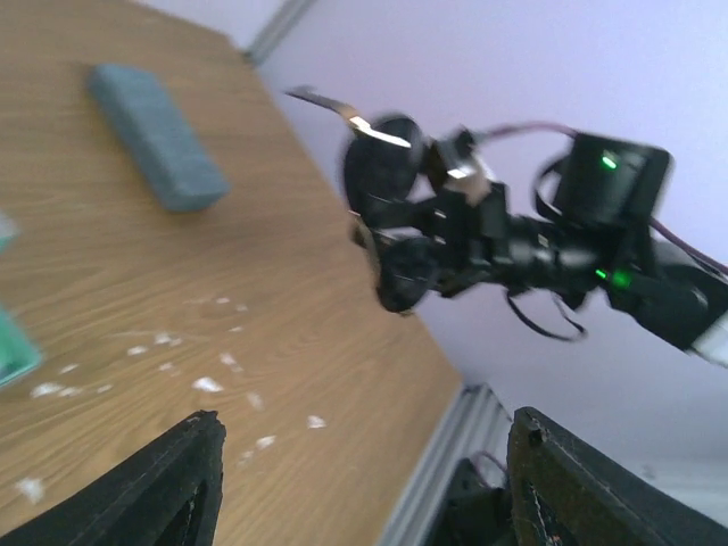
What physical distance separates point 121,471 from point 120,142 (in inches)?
17.86

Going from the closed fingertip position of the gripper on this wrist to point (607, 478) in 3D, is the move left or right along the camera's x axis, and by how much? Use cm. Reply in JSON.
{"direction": "right", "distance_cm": 3.4}

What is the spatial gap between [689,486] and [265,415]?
23.77 inches

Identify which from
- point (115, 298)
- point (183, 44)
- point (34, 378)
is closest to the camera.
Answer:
point (34, 378)

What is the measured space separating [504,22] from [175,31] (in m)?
0.474

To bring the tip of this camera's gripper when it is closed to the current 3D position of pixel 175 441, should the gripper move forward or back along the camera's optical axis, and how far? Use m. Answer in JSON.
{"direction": "back", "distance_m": 0.019}

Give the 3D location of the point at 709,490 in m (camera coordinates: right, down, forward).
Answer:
(0.463, 0.284, 0.590)

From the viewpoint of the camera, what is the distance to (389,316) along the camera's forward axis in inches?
25.85

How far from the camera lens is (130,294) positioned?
35.8cm

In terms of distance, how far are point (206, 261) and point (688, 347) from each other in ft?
1.366

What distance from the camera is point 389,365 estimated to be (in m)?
0.587

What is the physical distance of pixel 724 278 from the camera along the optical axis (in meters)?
0.316

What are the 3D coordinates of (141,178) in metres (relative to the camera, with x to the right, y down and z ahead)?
(-0.216, -0.098, 0.435)

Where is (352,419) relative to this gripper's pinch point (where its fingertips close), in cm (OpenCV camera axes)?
(-1.2, 11.7, 38.3)

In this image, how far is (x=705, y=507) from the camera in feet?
1.883

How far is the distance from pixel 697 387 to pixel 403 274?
1.925 ft

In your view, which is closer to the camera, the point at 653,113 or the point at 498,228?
the point at 498,228

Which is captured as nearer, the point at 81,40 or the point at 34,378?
the point at 34,378

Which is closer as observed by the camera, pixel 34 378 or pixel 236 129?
pixel 34 378

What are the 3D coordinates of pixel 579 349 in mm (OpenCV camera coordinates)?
(340, 113, 695)

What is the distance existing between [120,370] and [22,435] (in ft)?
0.233

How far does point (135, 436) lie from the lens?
0.304 meters

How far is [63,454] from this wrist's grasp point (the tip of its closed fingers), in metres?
0.261

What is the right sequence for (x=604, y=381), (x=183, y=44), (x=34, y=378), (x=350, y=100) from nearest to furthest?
1. (x=34, y=378)
2. (x=183, y=44)
3. (x=604, y=381)
4. (x=350, y=100)

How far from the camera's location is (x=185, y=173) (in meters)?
0.433

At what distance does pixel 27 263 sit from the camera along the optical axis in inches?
12.25

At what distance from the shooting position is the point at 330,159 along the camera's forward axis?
0.806 metres
